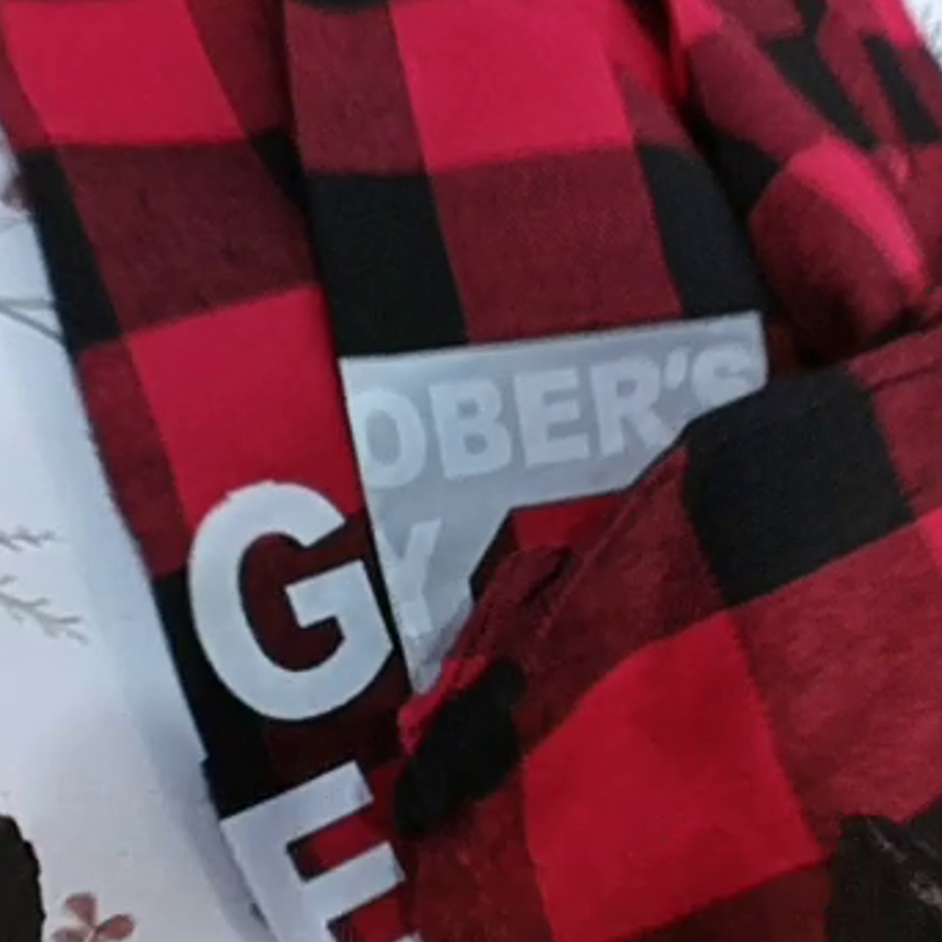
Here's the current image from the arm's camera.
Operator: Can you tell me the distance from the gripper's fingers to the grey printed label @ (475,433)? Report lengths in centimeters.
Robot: roughly 8 cm
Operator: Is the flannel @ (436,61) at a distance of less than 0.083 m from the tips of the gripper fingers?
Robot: no
